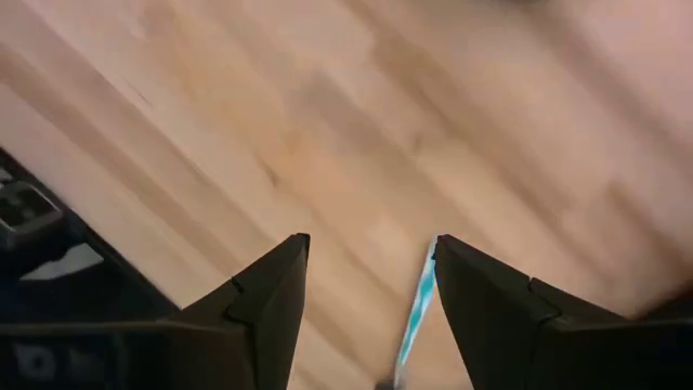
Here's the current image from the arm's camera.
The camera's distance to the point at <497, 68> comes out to 23.5 cm.
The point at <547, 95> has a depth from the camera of 23.4 cm.
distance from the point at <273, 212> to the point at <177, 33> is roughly 16.2 cm
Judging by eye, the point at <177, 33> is 27.6 cm from the camera.
